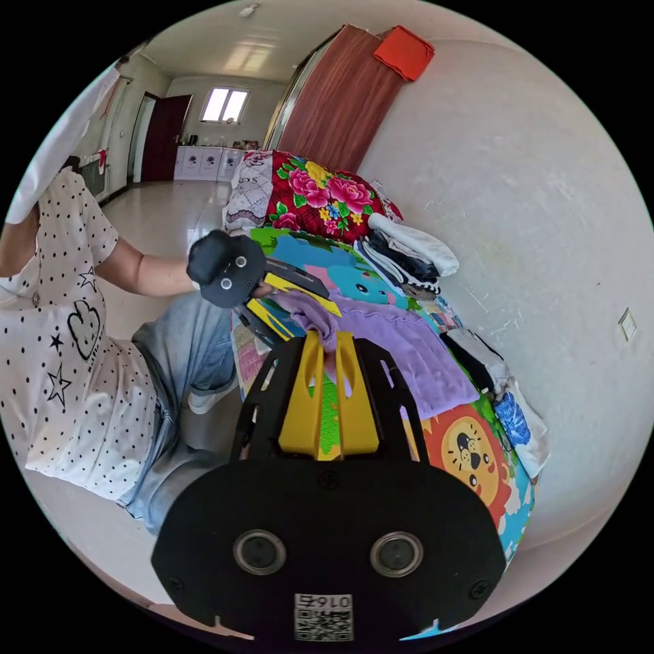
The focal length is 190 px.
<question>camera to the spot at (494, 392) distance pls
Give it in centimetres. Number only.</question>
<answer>50.1</answer>
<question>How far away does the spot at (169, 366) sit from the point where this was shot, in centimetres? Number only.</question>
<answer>37.7</answer>
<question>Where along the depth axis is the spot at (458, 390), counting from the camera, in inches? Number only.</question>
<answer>16.0</answer>
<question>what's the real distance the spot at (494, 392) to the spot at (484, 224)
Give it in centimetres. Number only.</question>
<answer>78.0</answer>
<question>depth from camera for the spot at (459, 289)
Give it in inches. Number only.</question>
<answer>33.5</answer>
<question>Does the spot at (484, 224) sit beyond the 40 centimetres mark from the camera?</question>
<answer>Yep.</answer>
